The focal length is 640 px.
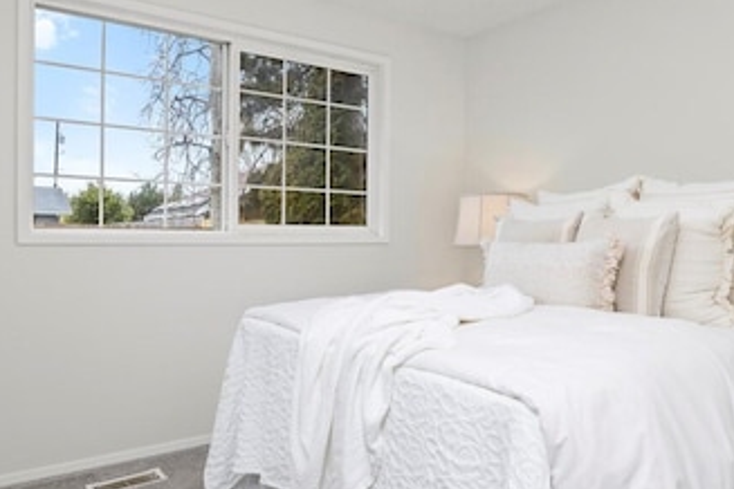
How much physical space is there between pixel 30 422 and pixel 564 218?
2.49 meters

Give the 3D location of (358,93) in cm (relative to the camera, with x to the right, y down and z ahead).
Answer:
(-4, -96, 404)

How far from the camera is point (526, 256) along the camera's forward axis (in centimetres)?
246

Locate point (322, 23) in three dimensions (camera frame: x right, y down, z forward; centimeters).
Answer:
(-24, -129, 374)

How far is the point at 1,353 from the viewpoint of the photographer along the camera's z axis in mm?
2902

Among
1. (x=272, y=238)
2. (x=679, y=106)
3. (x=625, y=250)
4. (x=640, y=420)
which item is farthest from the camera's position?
(x=272, y=238)

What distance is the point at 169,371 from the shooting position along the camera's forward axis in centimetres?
329

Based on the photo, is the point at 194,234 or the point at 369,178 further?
the point at 369,178

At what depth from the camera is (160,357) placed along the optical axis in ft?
10.7

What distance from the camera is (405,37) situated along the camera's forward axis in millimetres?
4074

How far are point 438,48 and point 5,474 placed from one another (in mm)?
3336

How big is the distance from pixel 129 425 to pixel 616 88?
299 cm

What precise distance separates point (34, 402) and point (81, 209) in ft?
2.95

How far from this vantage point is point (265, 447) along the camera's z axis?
2.23 m

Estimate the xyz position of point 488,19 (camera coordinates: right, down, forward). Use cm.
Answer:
(78, -141, 393)

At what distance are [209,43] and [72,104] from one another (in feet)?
2.54

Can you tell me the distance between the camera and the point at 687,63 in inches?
116

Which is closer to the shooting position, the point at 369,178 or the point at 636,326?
the point at 636,326

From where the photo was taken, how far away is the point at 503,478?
1.27 m

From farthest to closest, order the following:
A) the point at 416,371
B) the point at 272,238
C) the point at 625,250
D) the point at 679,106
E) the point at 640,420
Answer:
the point at 272,238 → the point at 679,106 → the point at 625,250 → the point at 416,371 → the point at 640,420

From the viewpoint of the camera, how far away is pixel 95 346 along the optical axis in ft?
10.2

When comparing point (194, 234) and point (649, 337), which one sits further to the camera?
point (194, 234)

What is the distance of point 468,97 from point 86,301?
8.74 feet
